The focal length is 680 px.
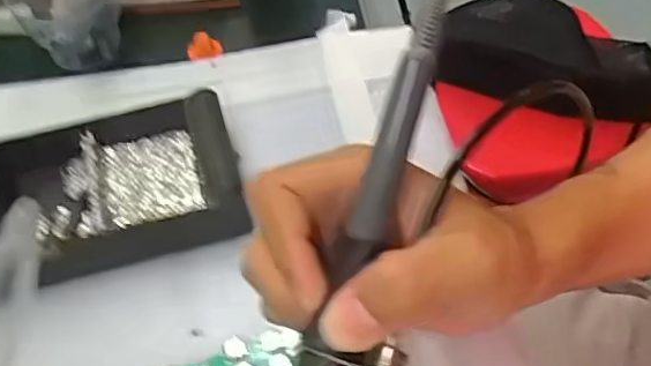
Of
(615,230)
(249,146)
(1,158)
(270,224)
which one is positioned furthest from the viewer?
(249,146)

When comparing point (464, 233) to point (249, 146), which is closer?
point (464, 233)

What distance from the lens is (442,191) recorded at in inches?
9.71

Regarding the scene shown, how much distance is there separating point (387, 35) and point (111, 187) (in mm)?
185

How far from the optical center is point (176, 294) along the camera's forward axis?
0.309m

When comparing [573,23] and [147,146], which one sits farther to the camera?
[573,23]

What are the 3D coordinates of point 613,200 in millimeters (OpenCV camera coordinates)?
(125, 8, 301)

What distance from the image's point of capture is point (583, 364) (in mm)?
464

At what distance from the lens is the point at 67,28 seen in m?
0.384

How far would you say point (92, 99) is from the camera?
1.260 ft

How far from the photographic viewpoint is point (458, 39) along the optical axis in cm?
73.5

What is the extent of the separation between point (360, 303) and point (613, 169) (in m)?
0.172

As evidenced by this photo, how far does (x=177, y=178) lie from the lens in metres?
0.341

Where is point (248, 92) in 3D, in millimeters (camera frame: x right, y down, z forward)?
(-43, -51, 380)

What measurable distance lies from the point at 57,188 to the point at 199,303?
101 millimetres

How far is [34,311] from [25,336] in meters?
0.012

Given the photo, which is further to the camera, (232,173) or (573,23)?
(573,23)

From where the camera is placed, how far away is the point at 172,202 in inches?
13.05

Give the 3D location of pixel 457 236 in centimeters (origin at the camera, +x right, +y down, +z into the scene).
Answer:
(4.3, 1.7, 22.5)

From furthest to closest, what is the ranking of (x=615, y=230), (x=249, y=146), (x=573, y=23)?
1. (x=573, y=23)
2. (x=249, y=146)
3. (x=615, y=230)

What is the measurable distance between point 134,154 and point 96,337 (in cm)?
9.8

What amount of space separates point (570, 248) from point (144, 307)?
0.608 feet

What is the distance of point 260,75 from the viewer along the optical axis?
387 mm
